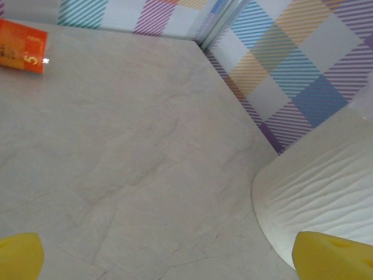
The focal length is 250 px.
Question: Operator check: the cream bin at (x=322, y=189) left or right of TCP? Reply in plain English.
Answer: Compared with the jaws, the cream bin at (x=322, y=189) is off to the right.

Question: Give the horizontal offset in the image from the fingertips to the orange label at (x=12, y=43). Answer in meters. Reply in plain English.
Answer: Measured sideways from the fingers, the position of the orange label at (x=12, y=43) is 0.196 meters left.

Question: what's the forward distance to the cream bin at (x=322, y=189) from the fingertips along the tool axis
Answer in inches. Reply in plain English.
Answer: Along the tool axis, the cream bin at (x=322, y=189) sits beyond the tool tip by 8.4 inches.

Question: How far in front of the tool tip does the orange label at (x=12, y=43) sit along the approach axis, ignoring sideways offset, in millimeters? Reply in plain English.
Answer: The forward distance from the fingertips along the gripper's axis to the orange label at (x=12, y=43) is 279 millimeters.

